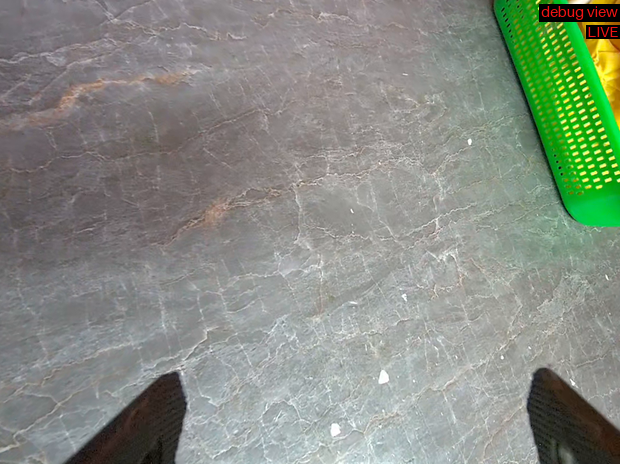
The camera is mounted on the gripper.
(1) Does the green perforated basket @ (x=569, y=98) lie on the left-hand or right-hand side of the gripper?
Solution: Right.
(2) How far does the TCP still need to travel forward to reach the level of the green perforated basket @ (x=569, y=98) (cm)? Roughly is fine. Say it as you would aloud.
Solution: Thirty-three centimetres.
